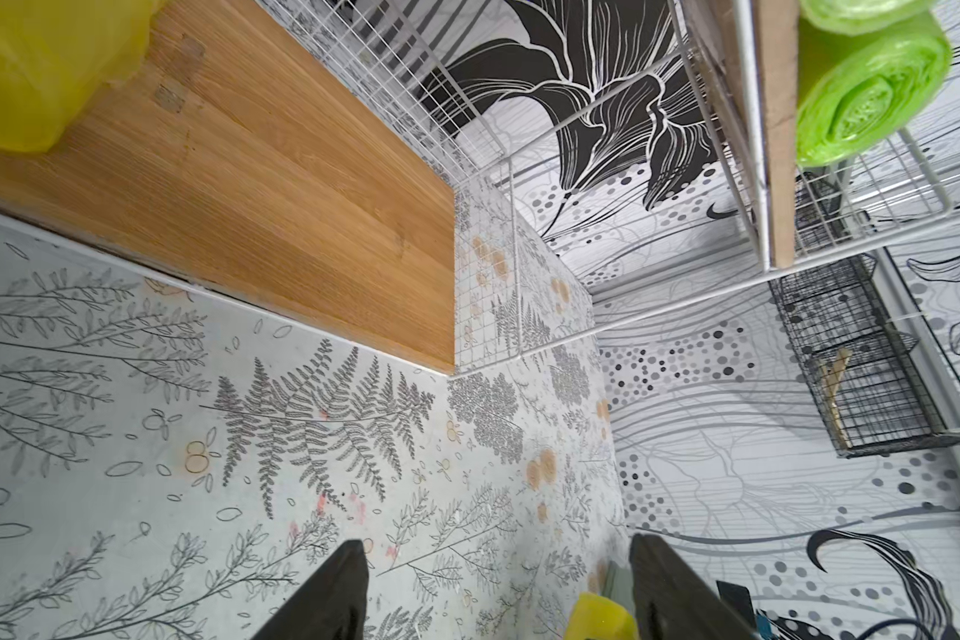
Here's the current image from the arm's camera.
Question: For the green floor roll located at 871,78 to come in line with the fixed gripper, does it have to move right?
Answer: no

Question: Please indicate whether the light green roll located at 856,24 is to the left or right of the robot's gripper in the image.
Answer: right

